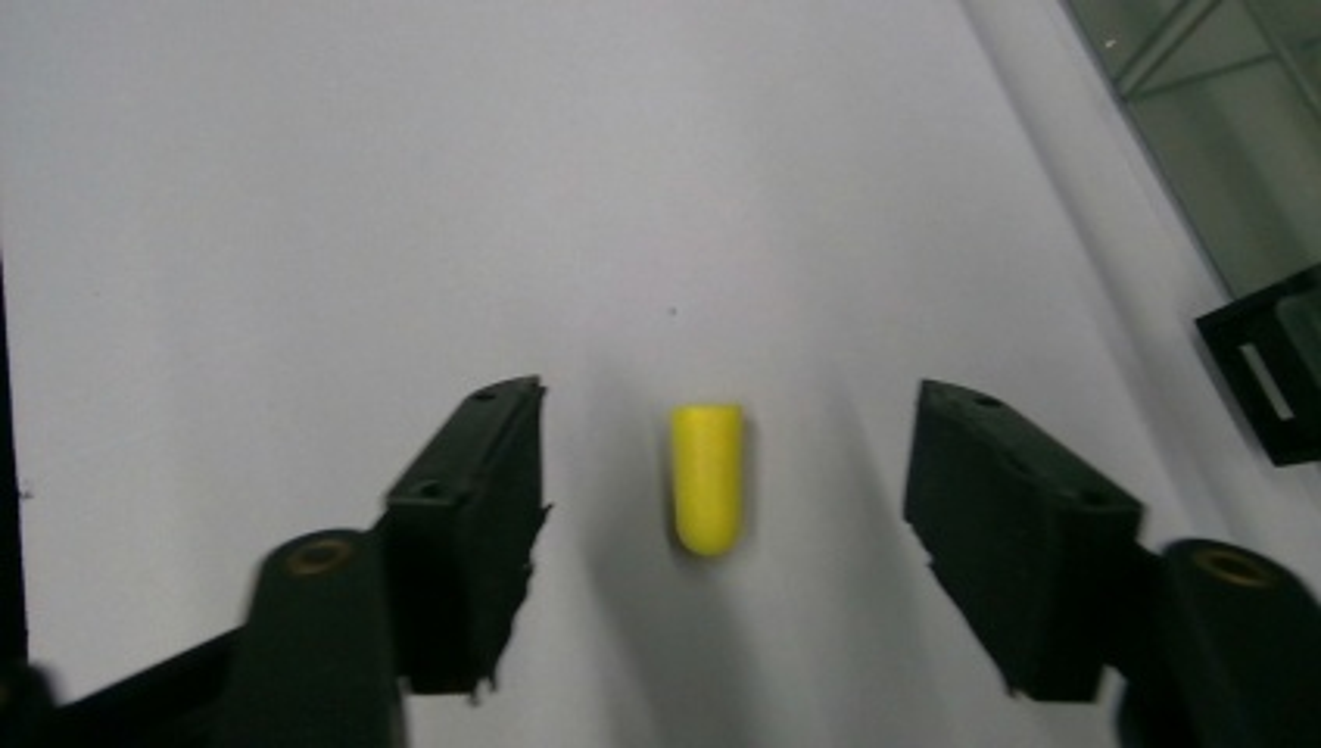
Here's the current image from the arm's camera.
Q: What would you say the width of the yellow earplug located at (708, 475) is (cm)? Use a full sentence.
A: The estimated width of the yellow earplug located at (708, 475) is 1.2 cm.
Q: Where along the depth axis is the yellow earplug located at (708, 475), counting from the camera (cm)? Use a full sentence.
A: Relative to the camera, the yellow earplug located at (708, 475) sits at a depth of 11.1 cm.
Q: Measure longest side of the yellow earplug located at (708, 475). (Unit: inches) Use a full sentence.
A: Based on the photo, the length of the yellow earplug located at (708, 475) is estimated at 1.0 in.
